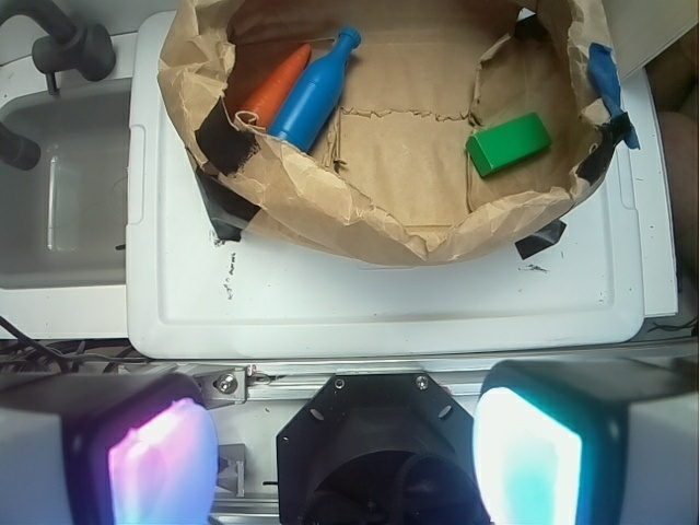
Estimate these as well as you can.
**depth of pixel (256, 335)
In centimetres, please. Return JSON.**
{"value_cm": 27.4}

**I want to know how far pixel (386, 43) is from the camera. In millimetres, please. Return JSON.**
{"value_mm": 290}

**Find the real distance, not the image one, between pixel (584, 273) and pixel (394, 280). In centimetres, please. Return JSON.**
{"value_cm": 15.2}

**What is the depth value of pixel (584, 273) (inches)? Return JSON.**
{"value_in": 10.8}

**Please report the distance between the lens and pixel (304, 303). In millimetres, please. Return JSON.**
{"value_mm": 275}

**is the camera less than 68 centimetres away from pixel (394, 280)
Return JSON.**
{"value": true}

